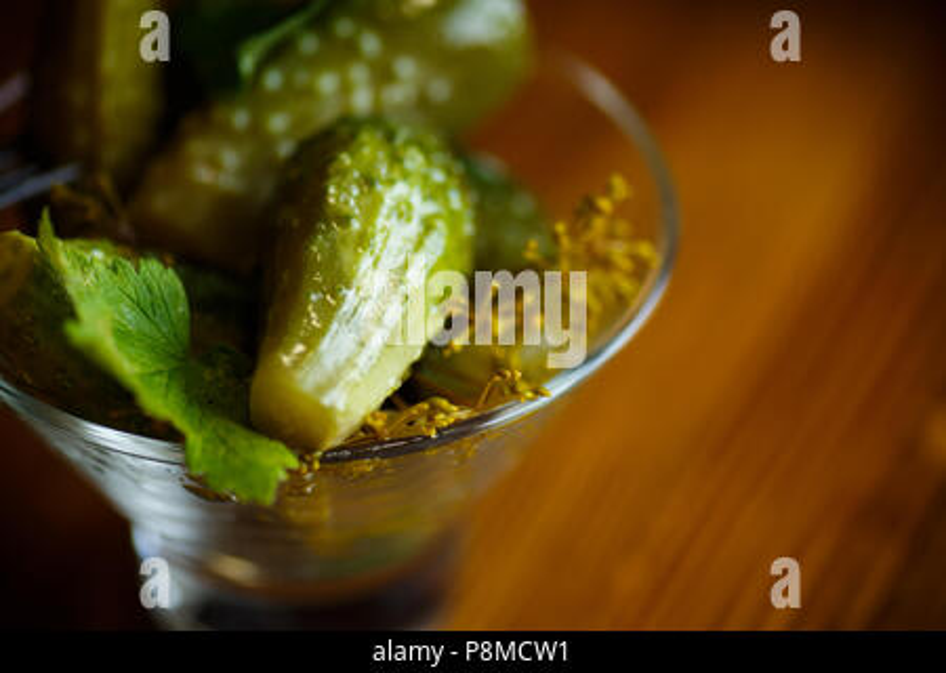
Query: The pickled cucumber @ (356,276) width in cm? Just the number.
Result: 2.8
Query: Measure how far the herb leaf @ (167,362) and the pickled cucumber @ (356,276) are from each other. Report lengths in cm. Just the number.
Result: 3.1
